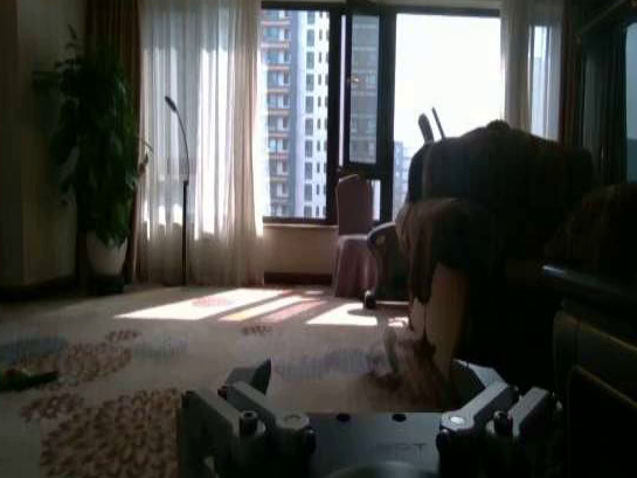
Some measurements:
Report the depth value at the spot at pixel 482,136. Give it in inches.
81.5
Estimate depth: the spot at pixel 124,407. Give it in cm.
153.5
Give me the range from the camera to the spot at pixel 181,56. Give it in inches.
158.8
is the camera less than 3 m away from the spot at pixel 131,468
Yep.
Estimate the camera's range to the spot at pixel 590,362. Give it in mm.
916
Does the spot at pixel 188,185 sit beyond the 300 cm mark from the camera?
Yep.
